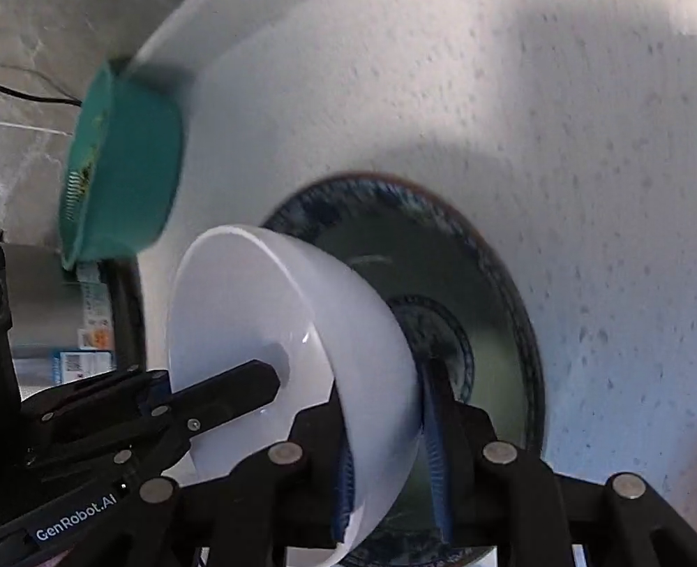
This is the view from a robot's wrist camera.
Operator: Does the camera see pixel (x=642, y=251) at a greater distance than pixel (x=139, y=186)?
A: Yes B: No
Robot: B
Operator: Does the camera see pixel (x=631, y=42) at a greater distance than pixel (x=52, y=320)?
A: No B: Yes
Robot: A
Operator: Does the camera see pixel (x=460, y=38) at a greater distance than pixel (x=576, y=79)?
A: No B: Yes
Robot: B
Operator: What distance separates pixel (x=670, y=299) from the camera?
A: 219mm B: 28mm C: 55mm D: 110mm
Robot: D
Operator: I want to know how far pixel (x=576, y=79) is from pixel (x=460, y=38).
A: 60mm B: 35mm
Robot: A
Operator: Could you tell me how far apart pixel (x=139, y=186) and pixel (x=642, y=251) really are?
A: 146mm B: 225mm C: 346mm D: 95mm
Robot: C
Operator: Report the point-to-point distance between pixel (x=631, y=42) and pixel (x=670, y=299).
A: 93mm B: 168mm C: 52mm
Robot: A
